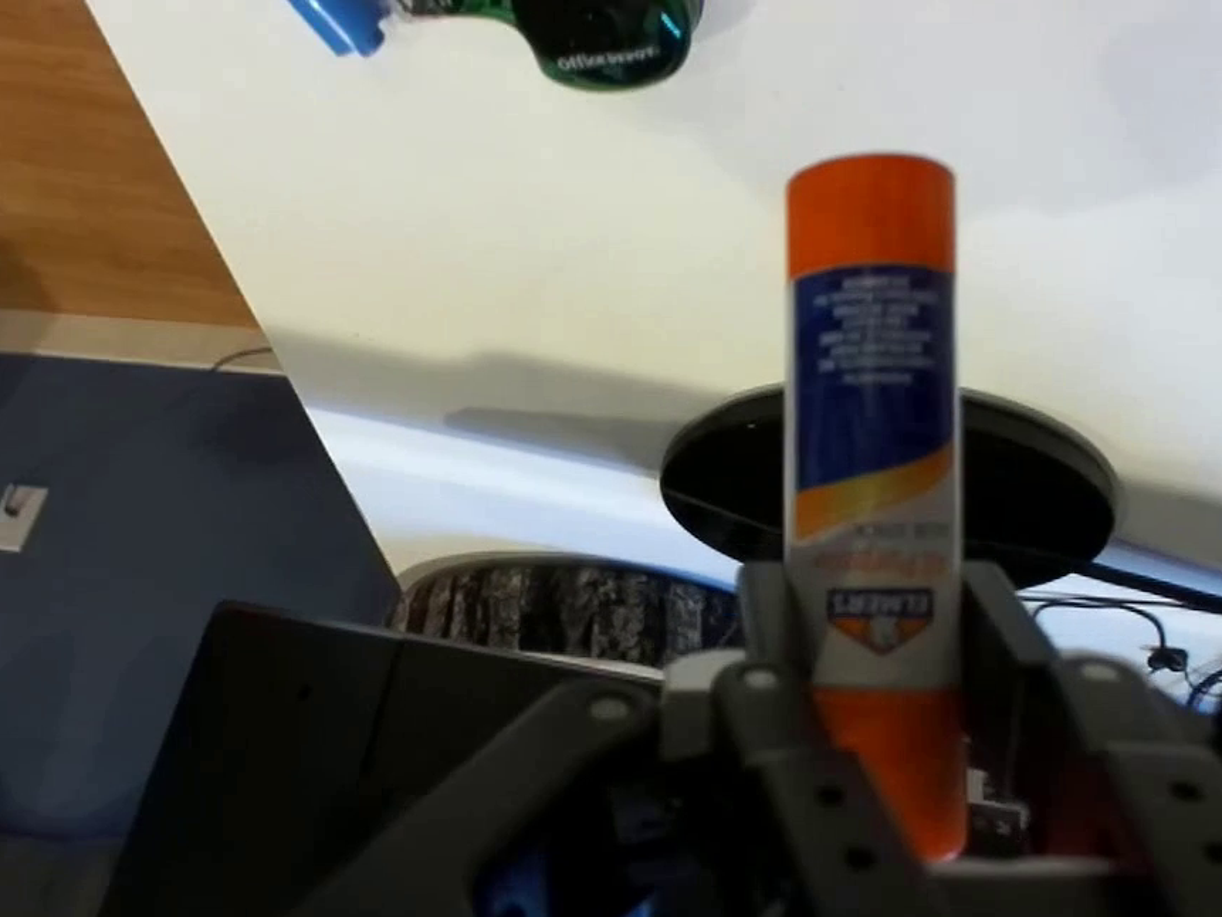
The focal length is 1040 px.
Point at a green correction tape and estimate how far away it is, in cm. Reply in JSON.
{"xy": [611, 44], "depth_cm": 25.9}
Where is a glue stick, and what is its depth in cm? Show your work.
Position in the image: (869, 395)
Opposite edges: (787, 509), (960, 506)
Size in the image = √((960 − 787)² + (509 − 506)²) = 173 px
Real size ≈ 2.6 cm
Depth = focal length × real size ÷ size in the image = 1040 × 2.6 ÷ 173 = 15.6 cm
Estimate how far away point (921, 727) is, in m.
0.15
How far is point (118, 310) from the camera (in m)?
1.86
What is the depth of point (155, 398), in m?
1.92
